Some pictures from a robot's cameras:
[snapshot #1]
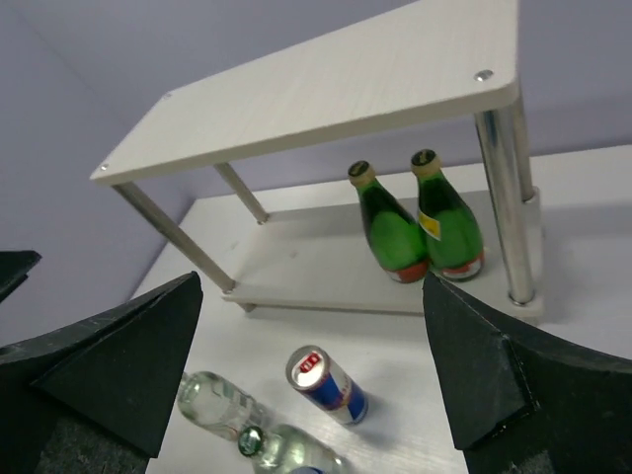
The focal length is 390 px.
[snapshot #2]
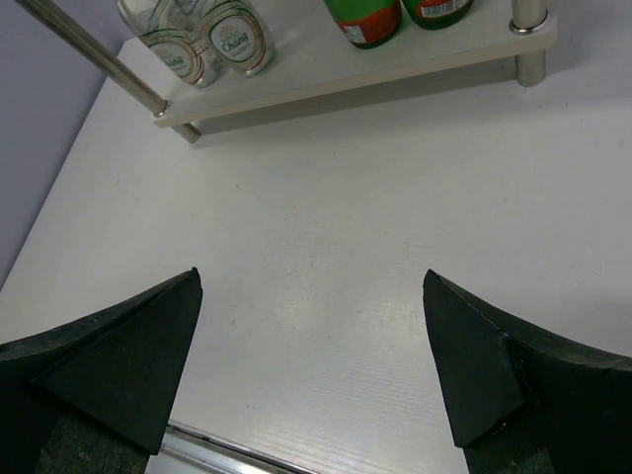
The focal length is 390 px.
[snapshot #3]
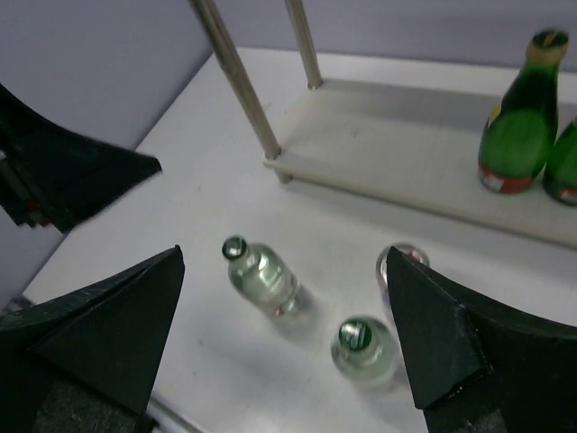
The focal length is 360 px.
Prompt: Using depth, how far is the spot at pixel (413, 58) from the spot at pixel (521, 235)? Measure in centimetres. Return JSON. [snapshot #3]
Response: {"value_cm": 39.7}

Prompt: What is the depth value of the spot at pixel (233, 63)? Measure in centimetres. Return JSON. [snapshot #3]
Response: {"value_cm": 41.1}

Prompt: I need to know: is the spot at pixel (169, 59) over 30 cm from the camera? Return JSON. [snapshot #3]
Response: {"value": true}

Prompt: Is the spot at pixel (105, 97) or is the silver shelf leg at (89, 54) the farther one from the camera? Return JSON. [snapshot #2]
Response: {"value": "spot at pixel (105, 97)"}

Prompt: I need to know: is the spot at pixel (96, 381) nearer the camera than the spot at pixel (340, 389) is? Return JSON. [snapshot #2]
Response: {"value": true}

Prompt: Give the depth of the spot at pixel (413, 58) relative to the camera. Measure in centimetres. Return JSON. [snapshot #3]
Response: {"value_cm": 67.0}

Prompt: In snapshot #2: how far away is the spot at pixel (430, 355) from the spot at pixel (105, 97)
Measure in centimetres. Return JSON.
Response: {"value_cm": 84.1}

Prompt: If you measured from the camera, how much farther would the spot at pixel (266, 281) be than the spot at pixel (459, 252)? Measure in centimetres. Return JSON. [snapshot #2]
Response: {"value_cm": 8.3}

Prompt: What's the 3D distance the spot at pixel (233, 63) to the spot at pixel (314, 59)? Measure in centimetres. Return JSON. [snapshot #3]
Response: {"value_cm": 20.2}

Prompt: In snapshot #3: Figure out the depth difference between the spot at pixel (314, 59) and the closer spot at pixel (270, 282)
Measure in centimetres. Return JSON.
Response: {"value_cm": 16.9}

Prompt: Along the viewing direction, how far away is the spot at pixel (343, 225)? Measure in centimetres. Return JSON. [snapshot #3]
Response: {"value_cm": 53.3}

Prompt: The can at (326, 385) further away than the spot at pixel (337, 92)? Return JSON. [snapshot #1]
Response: {"value": true}

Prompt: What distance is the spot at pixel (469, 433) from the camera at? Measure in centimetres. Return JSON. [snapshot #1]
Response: {"value_cm": 9.9}

